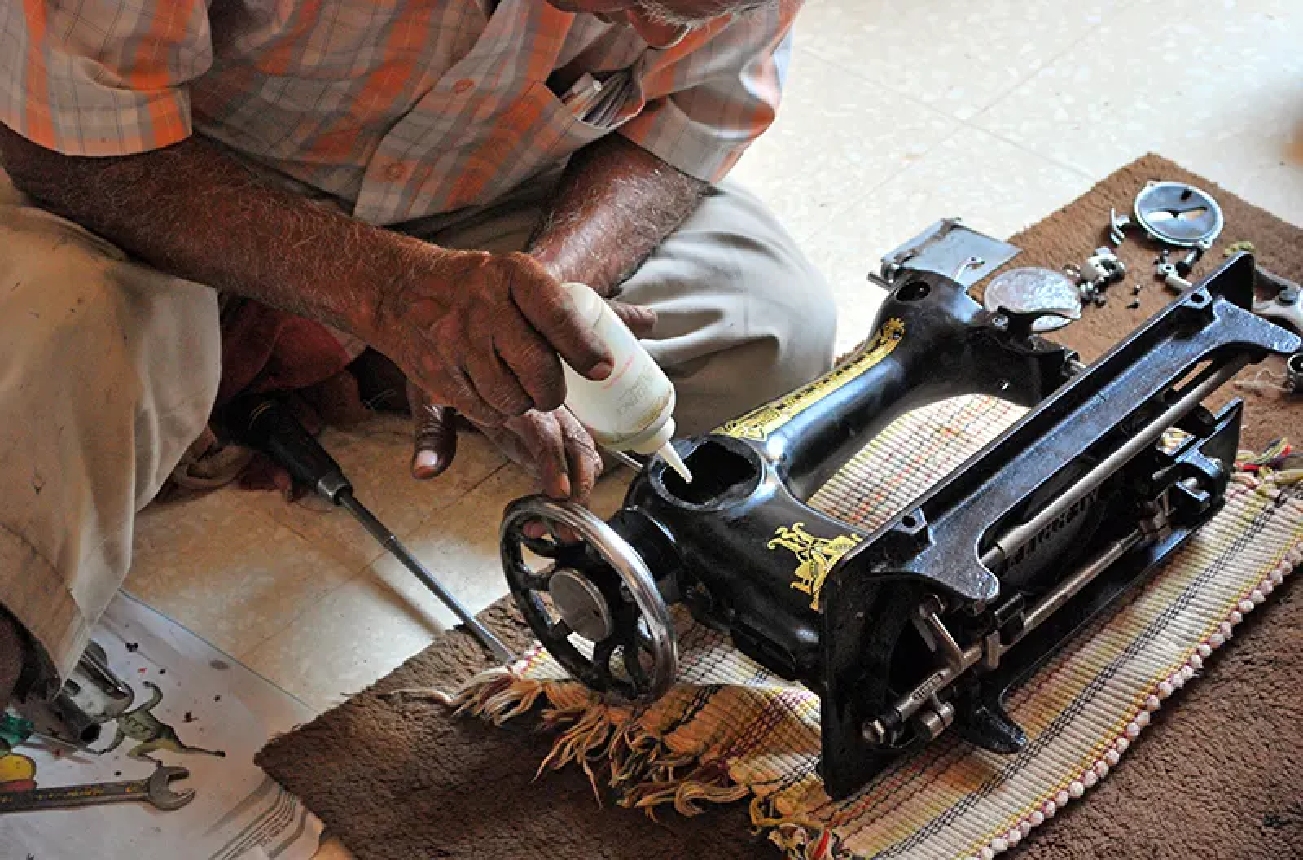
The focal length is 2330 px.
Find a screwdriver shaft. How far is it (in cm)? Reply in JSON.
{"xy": [422, 574], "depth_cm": 160.7}
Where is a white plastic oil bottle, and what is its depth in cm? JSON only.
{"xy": [624, 390], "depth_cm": 132.3}
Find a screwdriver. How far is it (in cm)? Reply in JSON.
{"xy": [339, 491], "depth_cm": 164.7}
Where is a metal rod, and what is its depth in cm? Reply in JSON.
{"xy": [1028, 624], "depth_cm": 139.2}
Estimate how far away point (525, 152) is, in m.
1.613
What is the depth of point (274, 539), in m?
1.671
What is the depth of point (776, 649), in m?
1.396
